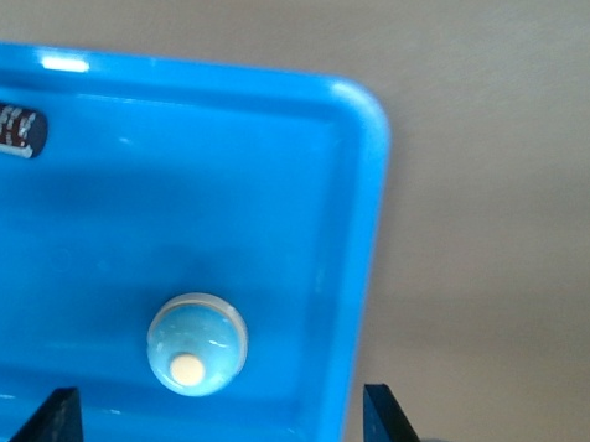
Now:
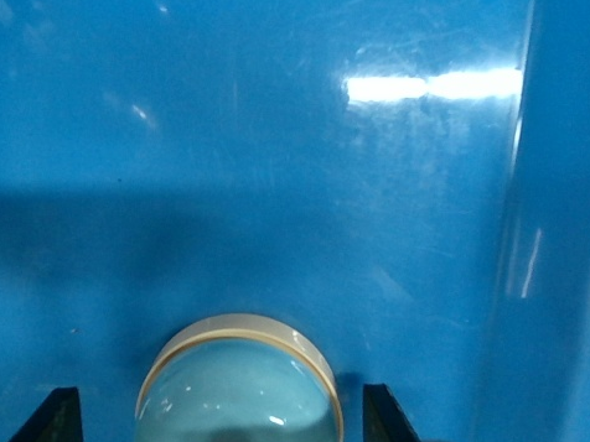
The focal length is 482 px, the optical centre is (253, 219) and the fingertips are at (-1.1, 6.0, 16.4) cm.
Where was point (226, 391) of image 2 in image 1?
[190, 327]
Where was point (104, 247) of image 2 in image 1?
[134, 259]
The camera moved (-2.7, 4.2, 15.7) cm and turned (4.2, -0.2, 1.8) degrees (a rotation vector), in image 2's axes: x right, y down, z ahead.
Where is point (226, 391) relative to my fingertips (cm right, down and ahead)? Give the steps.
Match in image 1: (190, 327)
Lens distortion: small
Corrected for the turn = (190, 327) rotated by (-4.2, 0.2, -1.8) degrees = (195, 367)
Shift in x = 195 - 226 = -31 px
Pixels from centre = 195 - 253 = -58 px
Depth = (focal length · move right - pixels from centre · move ahead) / shift = (482 · (-2.7) - (-58) · 15.7) / (-31) = (-1301.4 - (-910.6)) / (-31) = -390.8 / (-31) = 12.6 cm
Right of the camera = (x - centre x) · depth / focal length = (226 - 253) · 12.6 / 482 = -0.7 cm
Down from the camera = (y - centre y) · depth / focal length = (391 - 219) · 12.6 / 482 = 4.5 cm
Offset = (right, down, depth) - fingertips = (-0.7, 4.5, 12.6) - (-1.1, 6.0, 16.4) = (0.4, -1.5, -3.8) cm
Is that point where the fingertips would close? no
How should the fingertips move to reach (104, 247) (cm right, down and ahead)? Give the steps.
Match in image 1: (134, 259)
Lens distortion: small
Corrected for the turn = (134, 259) rotated by (-4.2, 0.2, -1.8) degrees = (137, 299)
Shift in y = 299 - 247 = 52 px
Pixels from centre = 299 - 219 = 80 px
Depth = (focal length · move down - pixels from centre · move ahead) / shift = (482 · 4.2 - 80 · 15.7) / 52 = (2024.4 - 1256) / 52 = 768.4 / 52 = 14.8 cm
Right of the camera = (x - centre x) · depth / focal length = (104 - 253) · 14.8 / 482 = -4.6 cm
Down from the camera = (y - centre y) · depth / focal length = (247 - 219) · 14.8 / 482 = 0.9 cm
Offset = (right, down, depth) - fingertips = (-4.6, 0.9, 14.8) - (-1.1, 6.0, 16.4) = (-3.5, -5.1, -1.6) cm
Is that point where the fingertips would close? no
